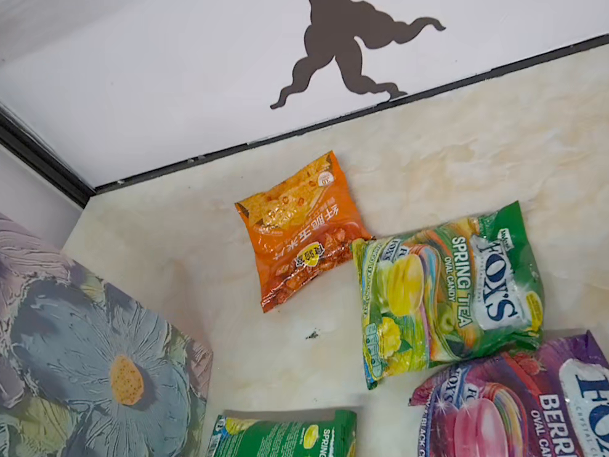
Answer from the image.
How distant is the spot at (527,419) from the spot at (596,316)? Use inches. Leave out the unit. 4
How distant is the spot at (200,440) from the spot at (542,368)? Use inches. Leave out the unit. 12
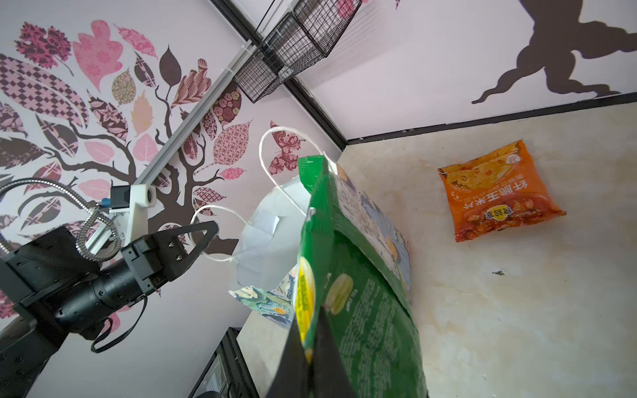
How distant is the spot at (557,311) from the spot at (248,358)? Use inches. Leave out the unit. 25
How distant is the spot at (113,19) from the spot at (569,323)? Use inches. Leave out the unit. 38
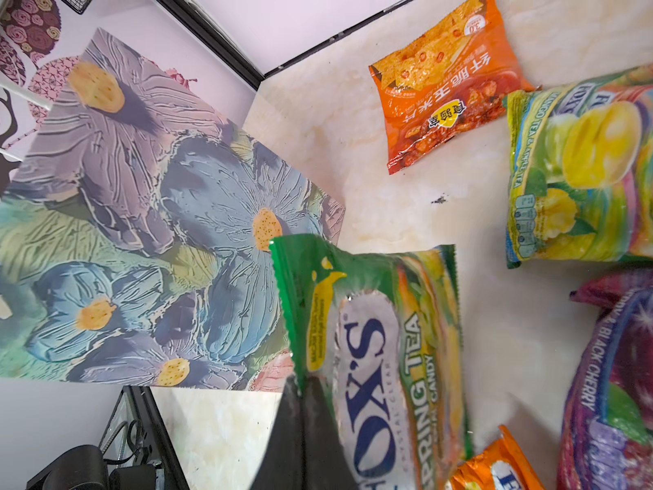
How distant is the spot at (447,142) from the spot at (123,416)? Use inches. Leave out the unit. 30
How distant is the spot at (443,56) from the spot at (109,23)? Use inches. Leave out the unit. 25
